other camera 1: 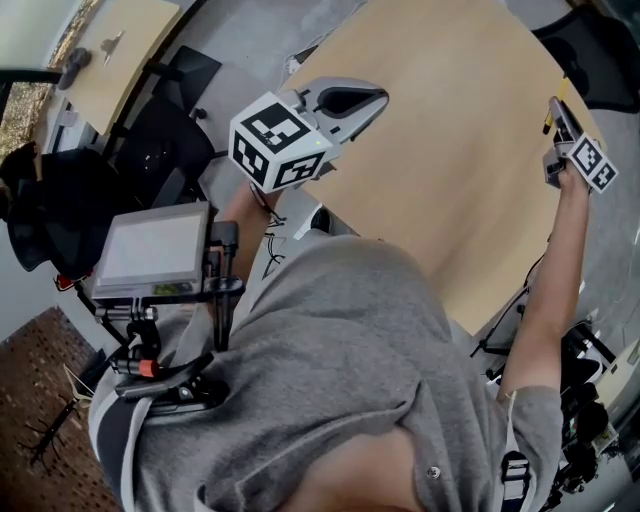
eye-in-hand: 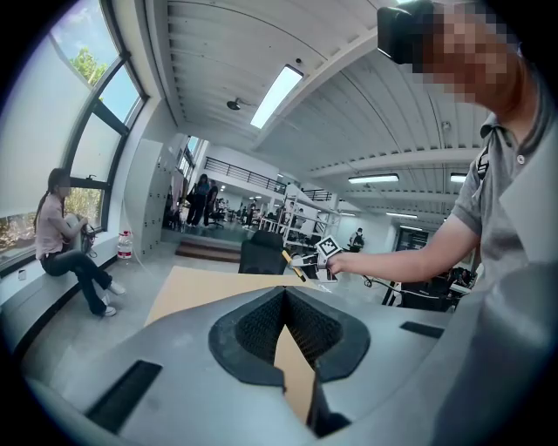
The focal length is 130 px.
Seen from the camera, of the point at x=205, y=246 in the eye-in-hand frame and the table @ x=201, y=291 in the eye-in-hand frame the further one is the point at x=205, y=246 in the eye-in-hand frame.
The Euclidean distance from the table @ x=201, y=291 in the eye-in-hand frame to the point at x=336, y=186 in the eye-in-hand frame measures 4.09 metres.
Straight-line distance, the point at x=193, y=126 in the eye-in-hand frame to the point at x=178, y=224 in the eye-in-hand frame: 2.08 metres.
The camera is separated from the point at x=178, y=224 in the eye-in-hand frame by 2.48 metres.
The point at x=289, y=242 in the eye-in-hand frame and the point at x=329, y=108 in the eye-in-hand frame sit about 2.61 metres from each other.
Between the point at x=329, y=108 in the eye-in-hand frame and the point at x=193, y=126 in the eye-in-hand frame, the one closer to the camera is the point at x=329, y=108 in the eye-in-hand frame.
